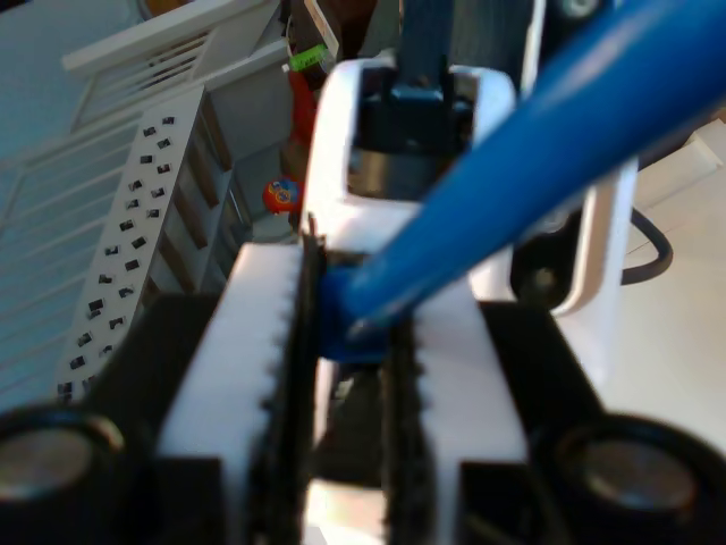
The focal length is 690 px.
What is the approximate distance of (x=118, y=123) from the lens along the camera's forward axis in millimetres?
3045

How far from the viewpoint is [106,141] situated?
303.3 cm

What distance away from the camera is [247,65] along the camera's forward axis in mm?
3157
